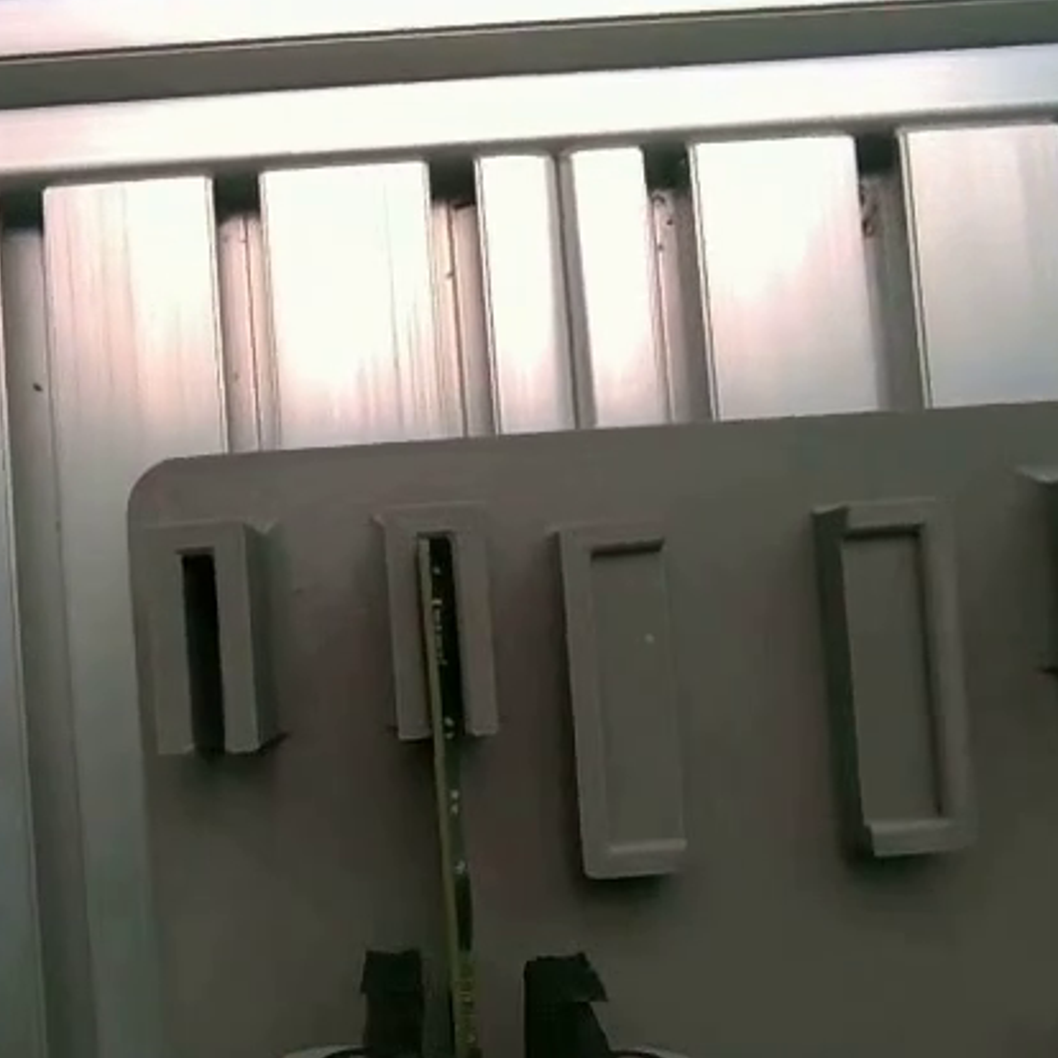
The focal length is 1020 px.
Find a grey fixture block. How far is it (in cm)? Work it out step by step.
Position in the image: (888, 586)
Edge pixels: (881, 501), (909, 855)
Span in the image = sqrt((909 - 881)**2 + (855 - 501)**2) = 355 px
Actual span ~ 5.8 cm
Distance from the camera = focal length * actual span / span in the image = 1020 * 5.8 / 355 = 16.7 cm
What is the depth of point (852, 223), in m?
0.186
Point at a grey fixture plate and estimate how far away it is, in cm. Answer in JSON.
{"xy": [928, 962], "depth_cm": 17.4}
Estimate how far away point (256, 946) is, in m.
0.174
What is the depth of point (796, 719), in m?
0.175
